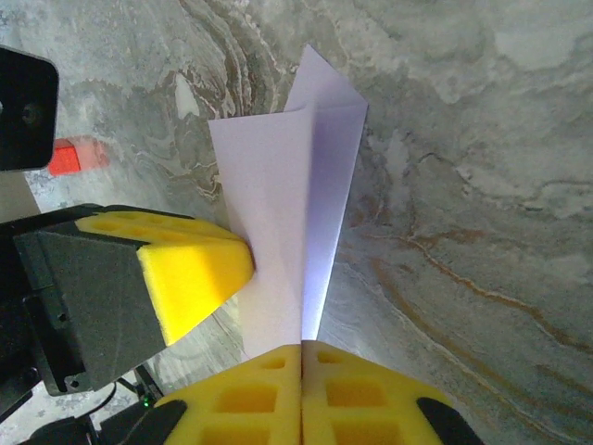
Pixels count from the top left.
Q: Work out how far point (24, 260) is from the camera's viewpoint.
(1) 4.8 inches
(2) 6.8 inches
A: 1
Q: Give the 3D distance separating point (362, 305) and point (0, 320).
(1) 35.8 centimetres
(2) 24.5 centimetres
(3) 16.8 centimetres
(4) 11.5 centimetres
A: 4
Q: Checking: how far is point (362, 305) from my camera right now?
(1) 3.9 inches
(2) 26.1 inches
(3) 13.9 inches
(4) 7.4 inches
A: 1
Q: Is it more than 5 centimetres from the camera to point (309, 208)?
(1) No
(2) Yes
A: 2
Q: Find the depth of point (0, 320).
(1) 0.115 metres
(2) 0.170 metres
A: 1
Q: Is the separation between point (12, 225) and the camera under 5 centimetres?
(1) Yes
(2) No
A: 2
